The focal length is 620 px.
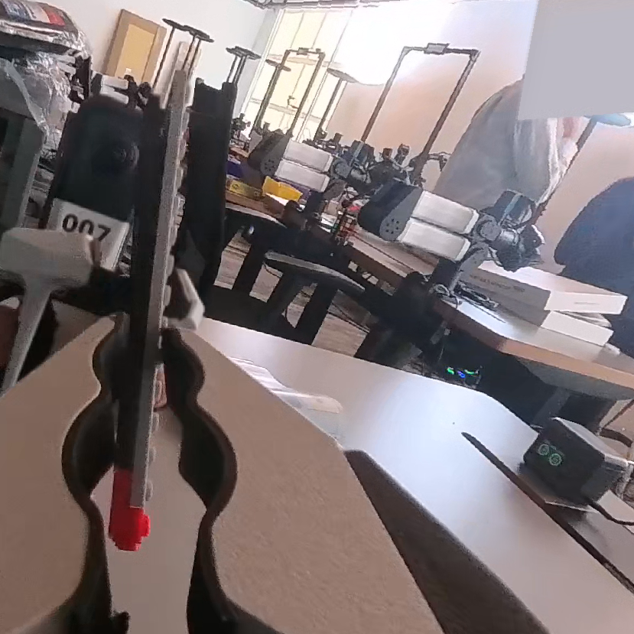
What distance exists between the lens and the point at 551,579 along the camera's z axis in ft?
1.700

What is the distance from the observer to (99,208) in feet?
0.954

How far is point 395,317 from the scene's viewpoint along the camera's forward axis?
5.539ft

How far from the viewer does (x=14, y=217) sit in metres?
1.801

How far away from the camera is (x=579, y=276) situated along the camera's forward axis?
7.513 feet

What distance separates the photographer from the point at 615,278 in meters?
2.232

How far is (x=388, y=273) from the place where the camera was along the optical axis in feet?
5.650

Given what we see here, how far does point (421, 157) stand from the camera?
149.76 inches

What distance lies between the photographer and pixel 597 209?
2.426m
